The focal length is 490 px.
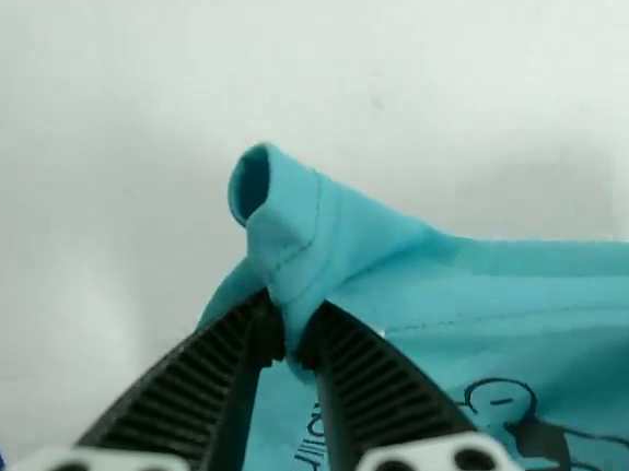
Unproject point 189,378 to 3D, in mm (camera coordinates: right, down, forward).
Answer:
(-24, 27, 95)

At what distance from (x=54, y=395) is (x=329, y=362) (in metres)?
0.244

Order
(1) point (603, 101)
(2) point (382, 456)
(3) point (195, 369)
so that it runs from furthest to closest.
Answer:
(1) point (603, 101) > (3) point (195, 369) > (2) point (382, 456)

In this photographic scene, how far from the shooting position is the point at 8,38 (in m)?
0.289

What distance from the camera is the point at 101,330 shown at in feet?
0.932

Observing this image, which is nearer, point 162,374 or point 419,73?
point 162,374

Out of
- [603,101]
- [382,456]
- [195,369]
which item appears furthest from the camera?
[603,101]

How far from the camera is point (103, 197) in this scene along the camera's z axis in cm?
28.5

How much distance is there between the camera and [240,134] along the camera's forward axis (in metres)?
0.281

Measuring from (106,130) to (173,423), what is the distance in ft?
0.788

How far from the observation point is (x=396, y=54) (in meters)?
0.275

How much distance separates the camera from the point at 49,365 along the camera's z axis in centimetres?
28.5

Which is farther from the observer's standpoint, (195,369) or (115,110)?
(115,110)

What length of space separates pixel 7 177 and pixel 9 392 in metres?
0.125

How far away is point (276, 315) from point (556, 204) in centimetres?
20.9

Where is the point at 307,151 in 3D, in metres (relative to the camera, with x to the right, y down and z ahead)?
(-0.004, -0.048, 0.279)

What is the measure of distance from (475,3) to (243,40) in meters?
0.130

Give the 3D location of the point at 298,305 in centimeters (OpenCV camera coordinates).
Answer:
(-0.4, 1.8, 12.3)

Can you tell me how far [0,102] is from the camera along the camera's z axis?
288 mm

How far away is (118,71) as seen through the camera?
0.934 ft

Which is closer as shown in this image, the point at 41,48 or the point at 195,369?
the point at 195,369

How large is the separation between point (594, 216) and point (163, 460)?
0.266m

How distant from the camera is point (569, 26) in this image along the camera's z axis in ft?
0.885
